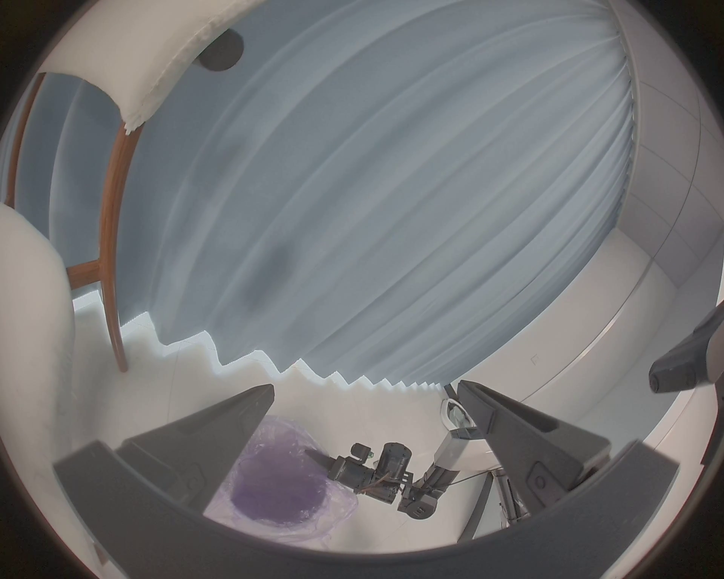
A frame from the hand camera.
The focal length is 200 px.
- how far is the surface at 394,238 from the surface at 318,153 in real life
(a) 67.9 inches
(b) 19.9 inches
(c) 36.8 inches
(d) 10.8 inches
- d
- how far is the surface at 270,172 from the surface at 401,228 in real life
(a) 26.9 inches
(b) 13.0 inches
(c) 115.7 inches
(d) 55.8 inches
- b
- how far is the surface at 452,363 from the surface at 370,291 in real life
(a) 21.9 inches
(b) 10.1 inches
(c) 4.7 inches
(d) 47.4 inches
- d
